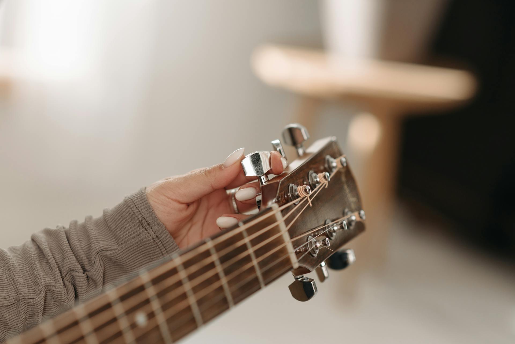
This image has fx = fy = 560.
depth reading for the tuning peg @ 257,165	447 mm
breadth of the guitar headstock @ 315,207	82 mm
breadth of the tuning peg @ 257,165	23 mm
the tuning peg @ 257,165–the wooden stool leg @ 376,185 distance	540 mm
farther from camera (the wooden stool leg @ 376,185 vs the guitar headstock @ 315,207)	The wooden stool leg
